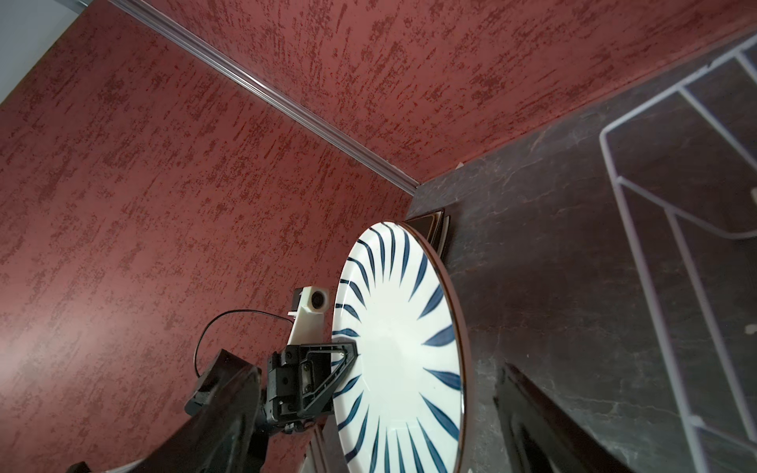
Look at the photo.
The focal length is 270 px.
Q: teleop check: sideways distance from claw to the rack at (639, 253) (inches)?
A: 10.5 in to the right.
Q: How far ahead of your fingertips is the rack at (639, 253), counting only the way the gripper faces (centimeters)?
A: 16.1 cm.
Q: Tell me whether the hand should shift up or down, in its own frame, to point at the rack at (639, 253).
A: Down.
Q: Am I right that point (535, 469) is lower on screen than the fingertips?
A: Yes.
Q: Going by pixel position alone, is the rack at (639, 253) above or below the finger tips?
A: Above.
